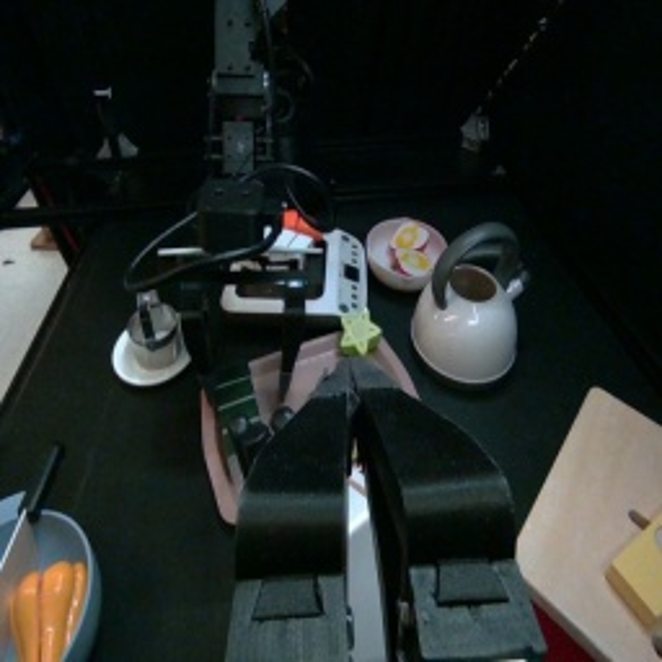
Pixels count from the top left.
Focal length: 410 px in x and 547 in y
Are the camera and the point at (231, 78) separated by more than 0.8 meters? no
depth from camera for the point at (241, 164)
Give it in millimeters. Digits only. 380
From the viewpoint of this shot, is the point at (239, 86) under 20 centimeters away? no
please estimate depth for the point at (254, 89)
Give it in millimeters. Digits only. 388
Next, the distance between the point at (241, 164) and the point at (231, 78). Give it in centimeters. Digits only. 6.6
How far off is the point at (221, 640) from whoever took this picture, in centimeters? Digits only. 35.2
